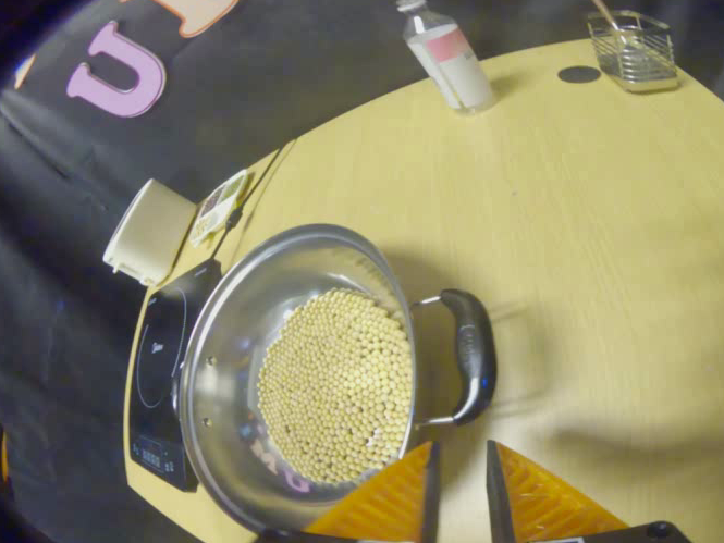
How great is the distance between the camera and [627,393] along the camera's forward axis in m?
0.16

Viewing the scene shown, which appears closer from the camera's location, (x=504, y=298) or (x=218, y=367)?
(x=504, y=298)

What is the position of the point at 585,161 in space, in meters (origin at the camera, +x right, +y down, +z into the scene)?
(0.192, -0.120, 0.257)

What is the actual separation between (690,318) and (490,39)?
52.8cm

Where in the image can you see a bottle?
(446, 53)

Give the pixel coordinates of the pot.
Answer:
[240, 336]

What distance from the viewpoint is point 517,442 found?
188 mm

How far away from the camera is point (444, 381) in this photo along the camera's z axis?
0.23m

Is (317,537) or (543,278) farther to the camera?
(543,278)

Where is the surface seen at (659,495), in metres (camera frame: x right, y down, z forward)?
(0.169, 0.157, 0.111)

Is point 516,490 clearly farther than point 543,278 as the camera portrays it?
No

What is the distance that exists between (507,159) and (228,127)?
564mm

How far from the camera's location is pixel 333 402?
0.929 feet

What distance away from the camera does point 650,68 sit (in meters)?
0.21

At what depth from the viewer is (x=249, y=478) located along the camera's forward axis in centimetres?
26.8

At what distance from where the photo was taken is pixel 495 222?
28.2 cm

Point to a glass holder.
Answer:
[632,48]

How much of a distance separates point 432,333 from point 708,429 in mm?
219

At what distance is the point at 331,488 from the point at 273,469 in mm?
71

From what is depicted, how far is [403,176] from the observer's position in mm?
384
